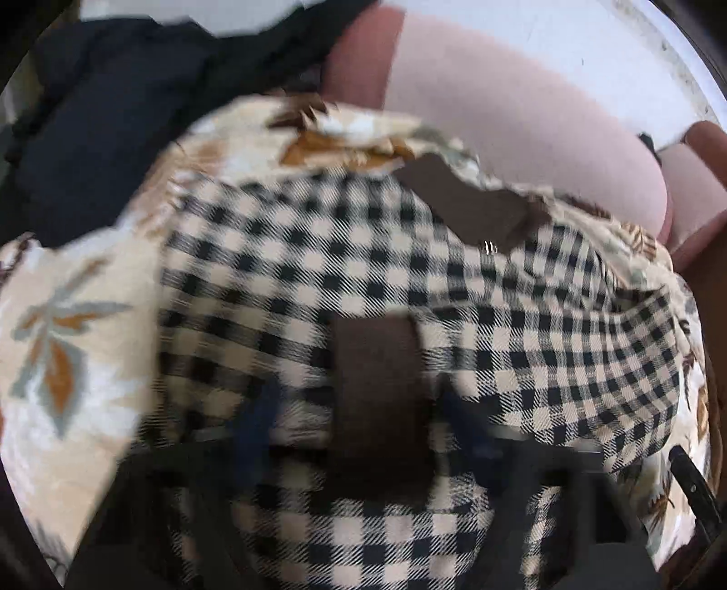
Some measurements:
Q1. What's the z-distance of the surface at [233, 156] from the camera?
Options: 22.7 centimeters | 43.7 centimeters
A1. 22.7 centimeters

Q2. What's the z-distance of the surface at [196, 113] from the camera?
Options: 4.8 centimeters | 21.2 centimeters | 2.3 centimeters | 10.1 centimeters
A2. 21.2 centimeters

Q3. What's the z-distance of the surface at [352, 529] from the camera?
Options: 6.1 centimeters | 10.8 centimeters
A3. 10.8 centimeters

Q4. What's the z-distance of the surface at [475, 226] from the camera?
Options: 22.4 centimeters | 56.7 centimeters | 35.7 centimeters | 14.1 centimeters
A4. 22.4 centimeters

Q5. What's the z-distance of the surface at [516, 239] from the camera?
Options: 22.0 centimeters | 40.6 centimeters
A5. 22.0 centimeters

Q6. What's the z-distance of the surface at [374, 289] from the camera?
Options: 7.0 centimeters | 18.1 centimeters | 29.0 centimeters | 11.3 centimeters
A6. 18.1 centimeters

